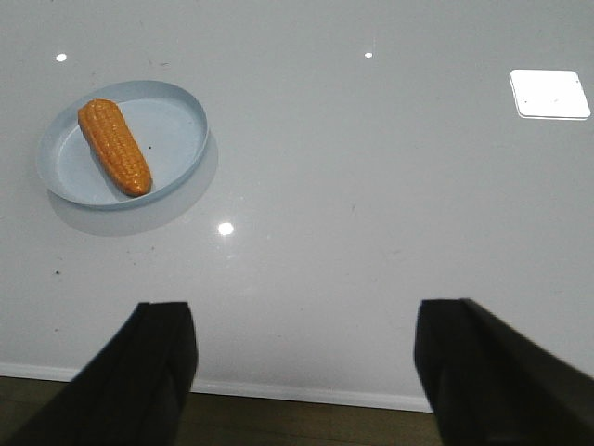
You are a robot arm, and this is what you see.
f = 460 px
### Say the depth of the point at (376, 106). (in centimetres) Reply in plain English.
The point at (376, 106) appears at a camera distance of 53.6 centimetres.

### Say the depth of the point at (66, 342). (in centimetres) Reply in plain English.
The point at (66, 342) appears at a camera distance of 39.1 centimetres.

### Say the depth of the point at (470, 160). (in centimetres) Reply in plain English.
The point at (470, 160) appears at a camera distance of 48.4 centimetres.

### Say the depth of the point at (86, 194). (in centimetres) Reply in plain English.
The point at (86, 194) appears at a camera distance of 47.9 centimetres.

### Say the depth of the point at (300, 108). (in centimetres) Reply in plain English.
The point at (300, 108) appears at a camera distance of 53.9 centimetres.

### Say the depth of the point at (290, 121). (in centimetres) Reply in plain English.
The point at (290, 121) appears at a camera distance of 52.8 centimetres.

